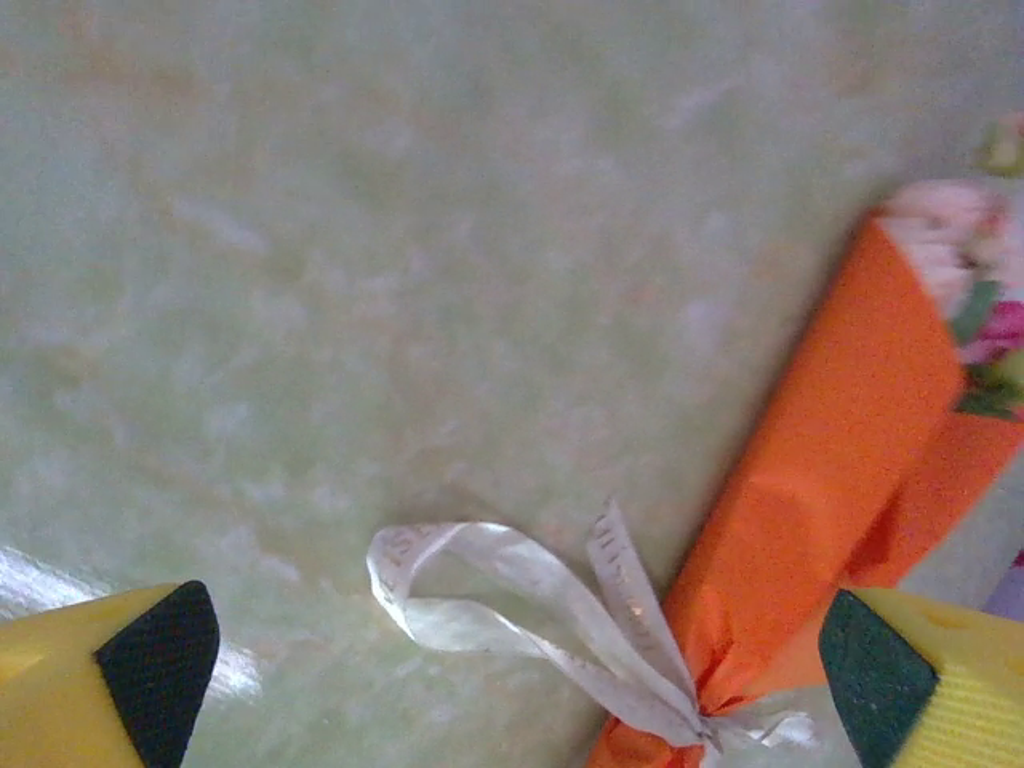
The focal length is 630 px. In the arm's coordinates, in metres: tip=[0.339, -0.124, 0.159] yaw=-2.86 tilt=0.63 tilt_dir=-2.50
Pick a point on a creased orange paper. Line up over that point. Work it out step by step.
Creased orange paper: at (858, 471)
Going straight down, the gripper lands at: (277, 362)
Gap right in the picture ≈ 0.277 m
Gap up in the picture ≈ -0.086 m
Picture right, in the arm's axes = (cos(yaw), sin(yaw)) = (cos(-2.86), sin(-2.86)) = (-0.961, -0.278)
Picture up, in the arm's axes = (-sin(yaw), cos(yaw)) = (0.278, -0.961)
Move = gap right * picture right + gap up * picture up = 0.277 * (-0.961, -0.278) + (-0.086) * (0.278, -0.961) = (-0.290, 0.006) m
Goal = tip + move = (0.339, -0.124) + (-0.290, 0.006) = (0.049, -0.118) m
Length of the move = sqrt((-0.290)^2 + 0.006^2) = 0.290 m
Lined up before the move (within 0.02 m)? 0.290 >= 0.02, so no
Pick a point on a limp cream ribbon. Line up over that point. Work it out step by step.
Limp cream ribbon: at (642, 680)
Going straight down, the gripper lands at: (277, 362)
Gap right in the picture ≈ 0.151 m
Gap up in the picture ≈ -0.180 m
Picture right, in the arm's axes = (cos(yaw), sin(yaw)) = (cos(-2.86), sin(-2.86)) = (-0.961, -0.278)
Picture up, in the arm's axes = (-sin(yaw), cos(yaw)) = (0.278, -0.961)
Move = gap right * picture right + gap up * picture up = 0.151 * (-0.961, -0.278) + (-0.180) * (0.278, -0.961) = (-0.195, 0.131) m
Goal = tip + move = (0.339, -0.124) + (-0.195, 0.131) = (0.144, 0.007) m
Length of the move = sqrt((-0.195)^2 + 0.131^2) = 0.235 m
Lined up before the move (within 0.02 m)? 0.235 >= 0.02, so no
